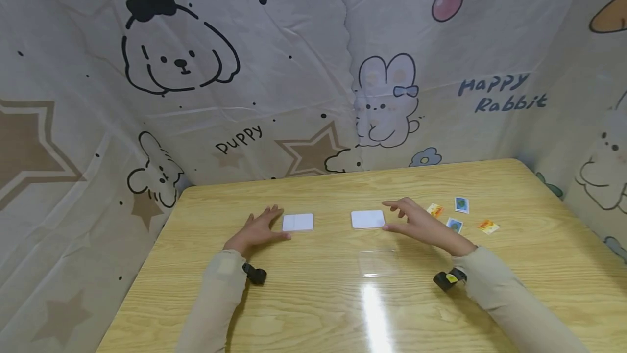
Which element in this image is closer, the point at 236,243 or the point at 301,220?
the point at 236,243

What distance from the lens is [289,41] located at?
0.461 meters

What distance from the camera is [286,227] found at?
0.599 meters

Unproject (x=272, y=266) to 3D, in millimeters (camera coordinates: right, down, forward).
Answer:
(-91, 217, 530)

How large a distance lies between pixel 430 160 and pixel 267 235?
0.507 meters

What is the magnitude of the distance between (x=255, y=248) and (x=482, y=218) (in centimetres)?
53.3

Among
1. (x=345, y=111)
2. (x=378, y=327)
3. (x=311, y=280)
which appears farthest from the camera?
(x=345, y=111)

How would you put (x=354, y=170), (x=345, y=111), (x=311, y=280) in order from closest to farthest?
(x=311, y=280) → (x=345, y=111) → (x=354, y=170)

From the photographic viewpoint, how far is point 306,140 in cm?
63.3

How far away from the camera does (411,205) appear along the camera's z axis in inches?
18.78

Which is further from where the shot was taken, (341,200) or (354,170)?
(354,170)

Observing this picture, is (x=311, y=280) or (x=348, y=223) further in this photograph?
(x=348, y=223)

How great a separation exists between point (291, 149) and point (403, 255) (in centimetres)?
39.5

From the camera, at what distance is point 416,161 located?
27.19 inches

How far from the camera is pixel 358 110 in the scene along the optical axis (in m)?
0.572

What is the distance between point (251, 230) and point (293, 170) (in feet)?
0.817

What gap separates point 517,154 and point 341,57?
1.863 feet

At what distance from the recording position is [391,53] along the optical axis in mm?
484

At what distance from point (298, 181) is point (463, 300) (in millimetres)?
488

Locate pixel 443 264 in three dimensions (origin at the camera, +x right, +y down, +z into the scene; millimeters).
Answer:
(267, 200, 496)

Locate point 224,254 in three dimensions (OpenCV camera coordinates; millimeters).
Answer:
(-172, 165, 461)

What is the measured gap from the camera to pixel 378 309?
0.446 meters

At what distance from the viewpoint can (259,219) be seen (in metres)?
0.572
